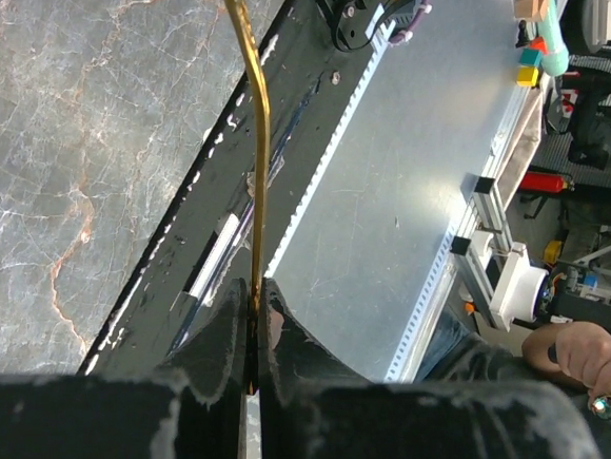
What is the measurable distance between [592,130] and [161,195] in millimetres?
4025

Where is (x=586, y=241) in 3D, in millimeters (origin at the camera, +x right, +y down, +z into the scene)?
(2547, 105, 4423)

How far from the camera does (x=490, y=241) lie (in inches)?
34.63

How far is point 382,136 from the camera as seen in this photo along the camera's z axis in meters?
0.51

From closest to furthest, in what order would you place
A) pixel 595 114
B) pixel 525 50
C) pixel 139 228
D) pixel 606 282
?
pixel 139 228, pixel 525 50, pixel 595 114, pixel 606 282

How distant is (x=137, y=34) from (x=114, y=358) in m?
0.21

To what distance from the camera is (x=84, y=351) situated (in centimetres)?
27.4

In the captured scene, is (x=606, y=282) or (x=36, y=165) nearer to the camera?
(x=36, y=165)

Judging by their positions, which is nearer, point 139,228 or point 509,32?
point 139,228

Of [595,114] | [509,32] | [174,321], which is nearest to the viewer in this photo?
[174,321]

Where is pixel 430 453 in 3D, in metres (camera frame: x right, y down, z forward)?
(0.008, 0.015, 0.031)

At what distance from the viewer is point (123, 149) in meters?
0.27

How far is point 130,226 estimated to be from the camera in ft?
0.92

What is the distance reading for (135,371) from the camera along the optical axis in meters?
0.31

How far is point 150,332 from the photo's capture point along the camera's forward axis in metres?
0.31

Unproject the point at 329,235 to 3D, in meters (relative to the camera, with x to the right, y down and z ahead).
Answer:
(0.022, 0.006, 0.463)

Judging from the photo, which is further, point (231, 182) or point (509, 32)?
point (509, 32)

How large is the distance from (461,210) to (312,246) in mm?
407

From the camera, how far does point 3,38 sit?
7.96 inches

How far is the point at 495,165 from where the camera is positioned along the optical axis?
2.793 ft

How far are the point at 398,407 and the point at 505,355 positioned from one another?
1124 millimetres

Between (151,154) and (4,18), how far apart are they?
106mm

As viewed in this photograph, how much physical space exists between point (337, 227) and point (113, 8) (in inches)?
11.60
